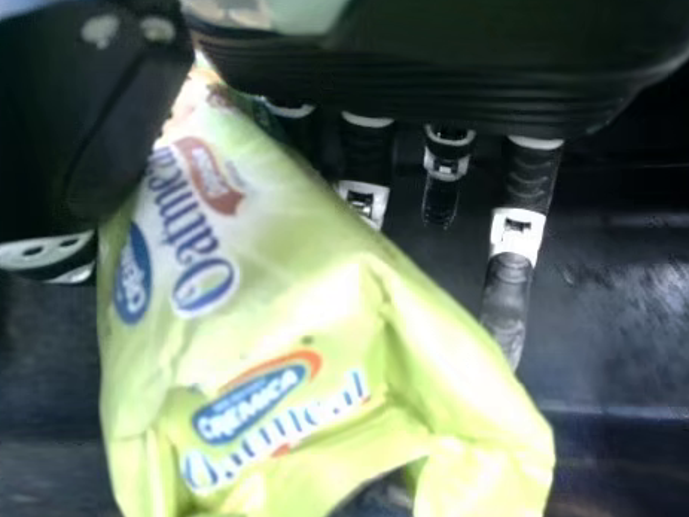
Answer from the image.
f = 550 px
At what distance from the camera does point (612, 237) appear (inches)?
12.0
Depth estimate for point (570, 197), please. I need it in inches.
12.7
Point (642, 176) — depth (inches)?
11.8
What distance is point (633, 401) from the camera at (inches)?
11.1
